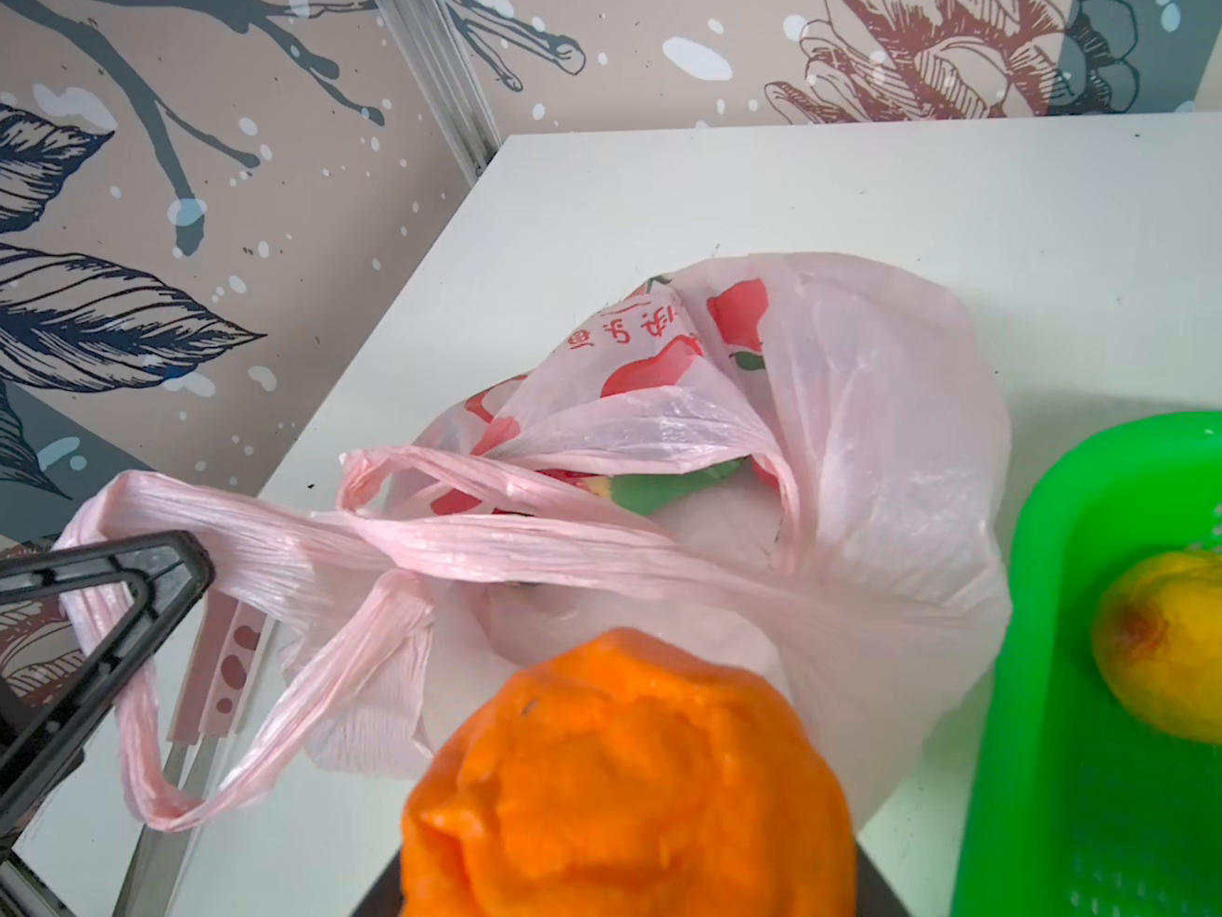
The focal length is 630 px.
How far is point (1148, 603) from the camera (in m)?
0.234
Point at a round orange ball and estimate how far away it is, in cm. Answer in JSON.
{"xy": [628, 846], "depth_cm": 6.7}
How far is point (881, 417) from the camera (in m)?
0.214
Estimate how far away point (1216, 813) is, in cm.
24.7
